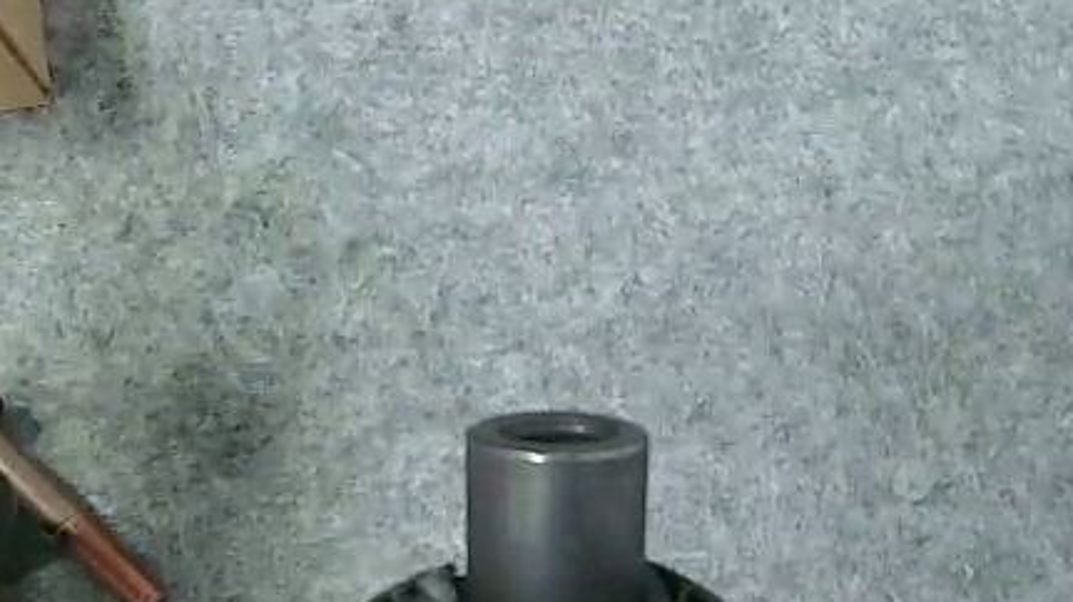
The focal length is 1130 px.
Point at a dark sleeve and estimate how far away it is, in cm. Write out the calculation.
Position in the image: (556, 533)
Endpoints: (466, 596), (643, 599)
Size in the image = √((643 − 466)² + (599 − 596)²) = 177 px
Real size ≈ 2.0 cm
Depth = focal length × real size / size in the image = 1130 × 2.0 / 177 = 12.8 cm
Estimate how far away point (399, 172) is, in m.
0.31
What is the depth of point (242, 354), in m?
0.30
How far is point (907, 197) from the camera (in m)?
0.32
